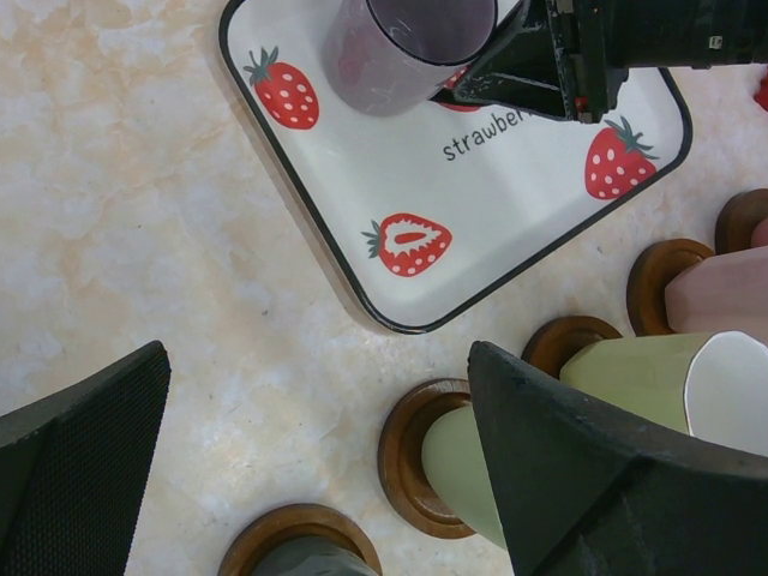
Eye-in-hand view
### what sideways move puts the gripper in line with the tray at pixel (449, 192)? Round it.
right: 10 centimeters

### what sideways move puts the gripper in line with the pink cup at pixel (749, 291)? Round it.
right: 30 centimeters

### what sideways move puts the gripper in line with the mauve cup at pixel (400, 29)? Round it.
right: 5 centimeters

